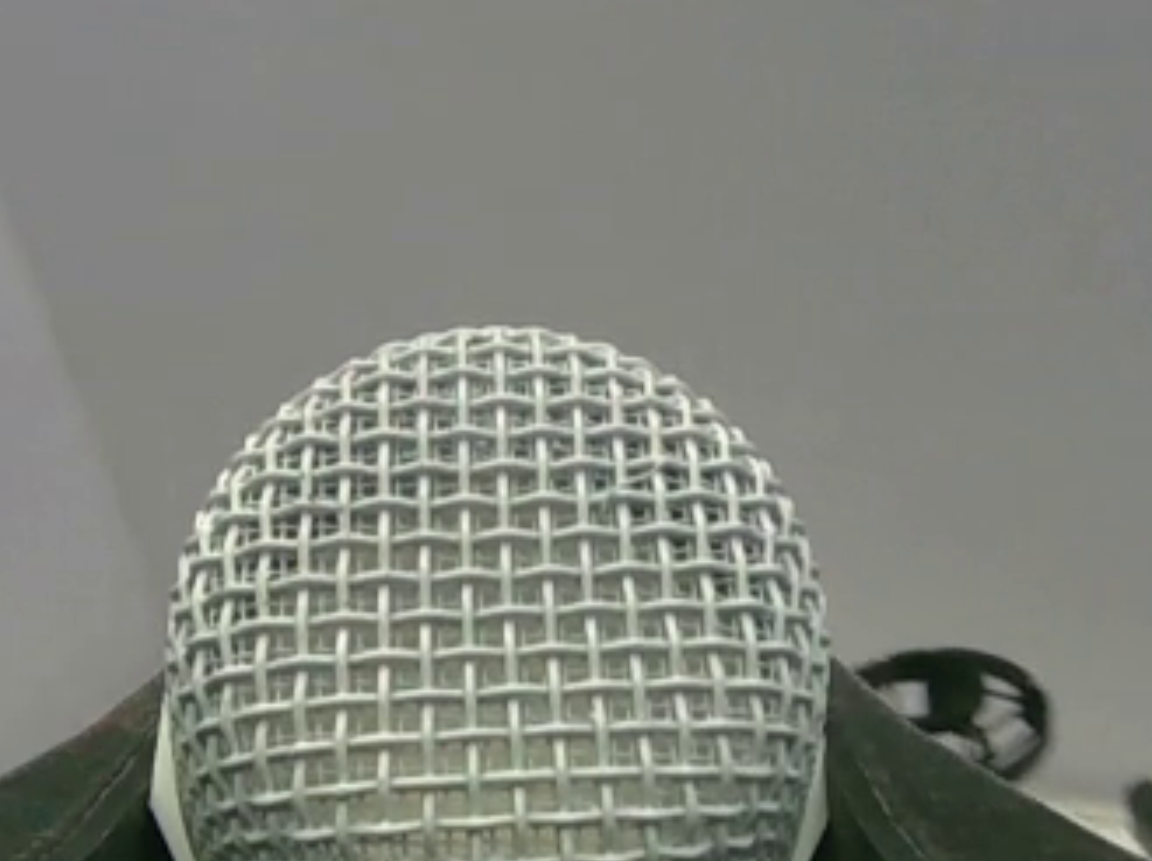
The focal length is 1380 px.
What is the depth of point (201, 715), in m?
0.094
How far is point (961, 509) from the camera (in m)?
0.725
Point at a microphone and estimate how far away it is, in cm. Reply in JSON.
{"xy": [484, 796], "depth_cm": 8.4}
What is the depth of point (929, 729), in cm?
58.4
